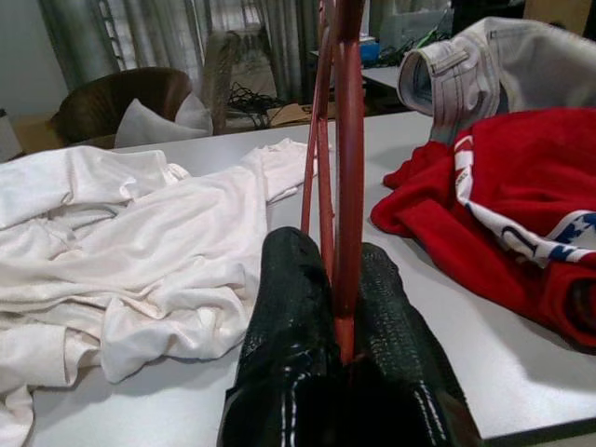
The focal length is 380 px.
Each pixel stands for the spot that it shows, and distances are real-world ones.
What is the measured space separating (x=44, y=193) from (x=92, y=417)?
22.5 cm

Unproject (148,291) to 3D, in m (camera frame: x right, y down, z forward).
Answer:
(-0.126, 0.062, 0.325)

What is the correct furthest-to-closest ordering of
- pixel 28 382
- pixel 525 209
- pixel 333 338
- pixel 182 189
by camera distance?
pixel 182 189, pixel 525 209, pixel 28 382, pixel 333 338

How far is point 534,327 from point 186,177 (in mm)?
455

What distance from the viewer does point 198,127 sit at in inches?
53.85

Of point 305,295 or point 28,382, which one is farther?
point 28,382

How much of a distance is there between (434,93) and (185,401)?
1.290 feet

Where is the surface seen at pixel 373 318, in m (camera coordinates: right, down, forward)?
(0.013, 0.017, 0.064)

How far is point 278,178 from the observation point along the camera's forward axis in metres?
0.537

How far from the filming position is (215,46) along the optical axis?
1364 millimetres

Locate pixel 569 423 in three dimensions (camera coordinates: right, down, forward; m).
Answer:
(0.155, 0.115, 0.215)

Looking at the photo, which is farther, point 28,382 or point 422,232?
point 422,232

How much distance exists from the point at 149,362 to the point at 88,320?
0.194ft

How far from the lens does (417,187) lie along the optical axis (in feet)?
1.326

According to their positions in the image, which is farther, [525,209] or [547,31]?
[547,31]

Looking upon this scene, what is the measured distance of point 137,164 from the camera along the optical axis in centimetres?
48.5

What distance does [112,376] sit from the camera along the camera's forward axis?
0.255 metres

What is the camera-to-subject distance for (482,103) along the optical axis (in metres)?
0.447

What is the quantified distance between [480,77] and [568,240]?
23.8cm

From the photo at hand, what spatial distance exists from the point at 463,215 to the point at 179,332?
0.903ft

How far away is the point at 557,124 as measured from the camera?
0.373 metres

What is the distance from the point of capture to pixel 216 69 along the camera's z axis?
4.487 feet

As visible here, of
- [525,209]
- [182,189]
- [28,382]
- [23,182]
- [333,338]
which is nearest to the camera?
[333,338]
